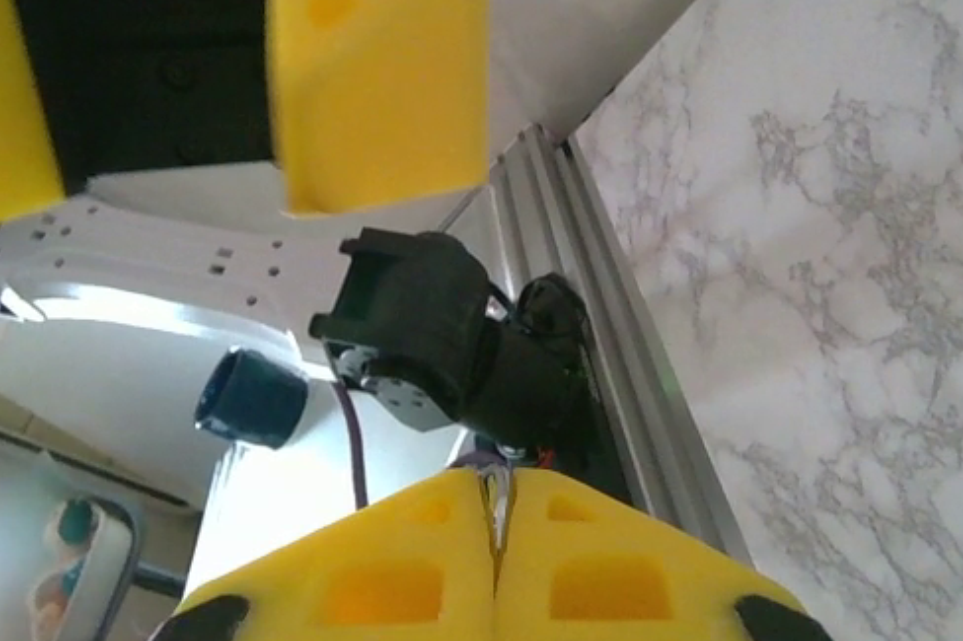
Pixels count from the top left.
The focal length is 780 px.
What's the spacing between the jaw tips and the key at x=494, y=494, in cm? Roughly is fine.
Roughly 1 cm.
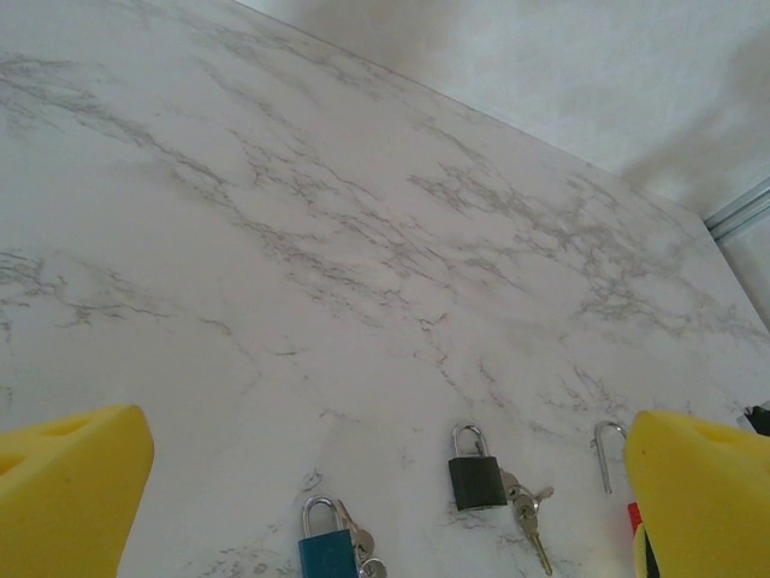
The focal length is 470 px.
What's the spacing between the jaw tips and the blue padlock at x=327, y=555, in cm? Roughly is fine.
Roughly 15 cm.
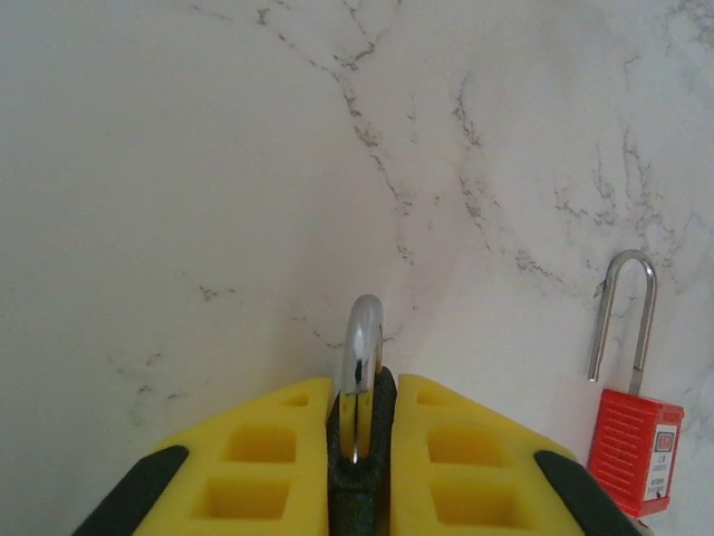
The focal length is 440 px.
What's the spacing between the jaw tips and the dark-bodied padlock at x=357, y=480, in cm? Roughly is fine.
Roughly 3 cm.
